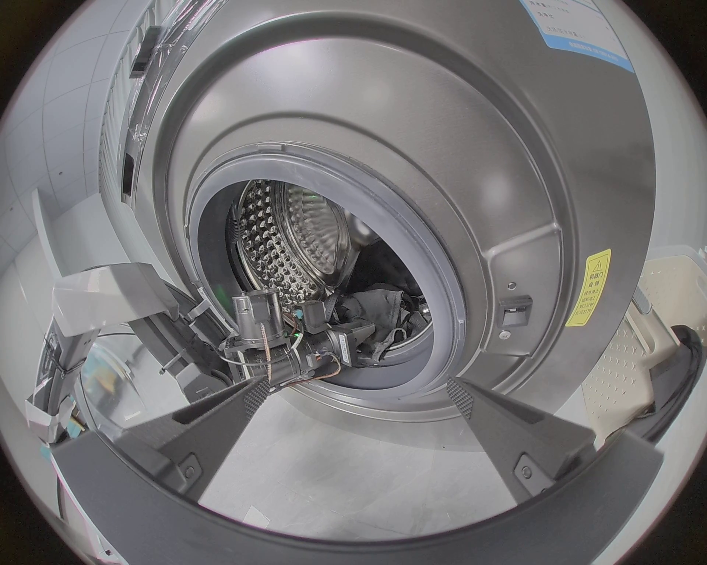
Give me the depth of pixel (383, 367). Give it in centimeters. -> approximately 26.3 cm
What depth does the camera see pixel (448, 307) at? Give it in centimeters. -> approximately 11.4 cm
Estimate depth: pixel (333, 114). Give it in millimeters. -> approximately 74 mm
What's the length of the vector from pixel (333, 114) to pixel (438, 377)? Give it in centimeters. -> approximately 21.5 cm
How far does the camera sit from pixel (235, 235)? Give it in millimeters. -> approximately 236 mm
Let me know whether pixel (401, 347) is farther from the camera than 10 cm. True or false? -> true
